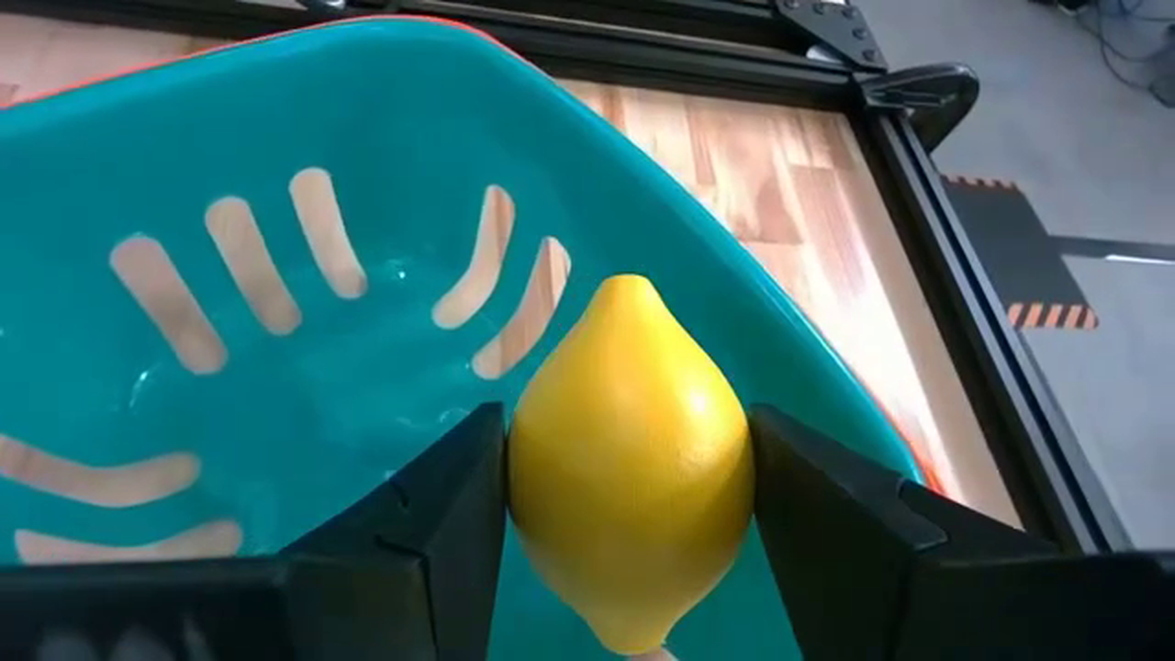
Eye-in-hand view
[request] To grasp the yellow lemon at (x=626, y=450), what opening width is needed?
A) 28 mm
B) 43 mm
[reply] B
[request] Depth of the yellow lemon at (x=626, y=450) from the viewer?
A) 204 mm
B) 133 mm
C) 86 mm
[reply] C
